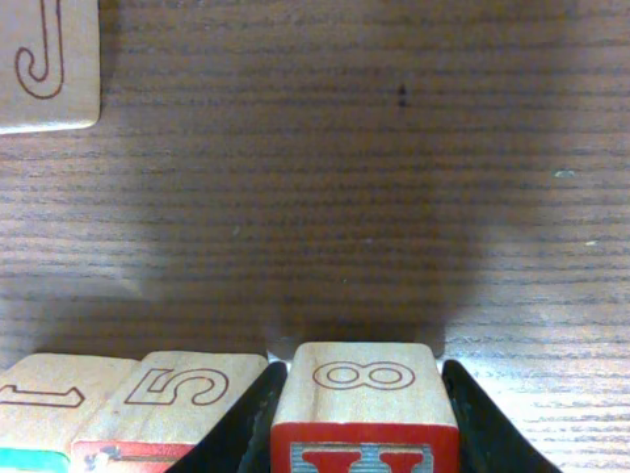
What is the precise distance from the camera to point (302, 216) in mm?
95

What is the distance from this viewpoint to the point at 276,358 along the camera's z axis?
0.348 feet

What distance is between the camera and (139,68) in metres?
0.090

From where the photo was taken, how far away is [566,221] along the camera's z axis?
89 mm

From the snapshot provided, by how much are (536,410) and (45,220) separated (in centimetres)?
12.7

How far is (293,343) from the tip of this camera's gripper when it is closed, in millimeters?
18

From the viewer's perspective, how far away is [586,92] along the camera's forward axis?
8.2 centimetres

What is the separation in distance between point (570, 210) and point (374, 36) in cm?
5.6

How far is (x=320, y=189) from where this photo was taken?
0.093m

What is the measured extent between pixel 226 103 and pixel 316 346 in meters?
0.055

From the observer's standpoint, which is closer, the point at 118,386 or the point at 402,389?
the point at 402,389

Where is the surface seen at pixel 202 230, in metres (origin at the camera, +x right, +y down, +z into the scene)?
(-0.025, -0.001, 0.099)

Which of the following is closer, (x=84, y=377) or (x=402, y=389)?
(x=402, y=389)

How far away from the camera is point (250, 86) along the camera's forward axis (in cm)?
8.9

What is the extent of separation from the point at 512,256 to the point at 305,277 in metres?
0.048

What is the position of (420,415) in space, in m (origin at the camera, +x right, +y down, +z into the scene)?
(0.018, 0.030, 0.070)

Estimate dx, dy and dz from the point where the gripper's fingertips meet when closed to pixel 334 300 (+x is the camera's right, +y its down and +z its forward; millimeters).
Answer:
(-3, -19, 5)

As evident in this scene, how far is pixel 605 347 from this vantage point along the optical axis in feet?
0.318

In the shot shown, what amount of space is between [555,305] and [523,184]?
0.031 meters

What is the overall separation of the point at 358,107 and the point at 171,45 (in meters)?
0.040

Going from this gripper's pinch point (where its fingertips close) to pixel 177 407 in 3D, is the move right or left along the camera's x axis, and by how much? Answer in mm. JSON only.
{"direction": "left", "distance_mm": 36}

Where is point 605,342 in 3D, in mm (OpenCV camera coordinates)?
(70, 26, 97)

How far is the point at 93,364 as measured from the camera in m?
0.107
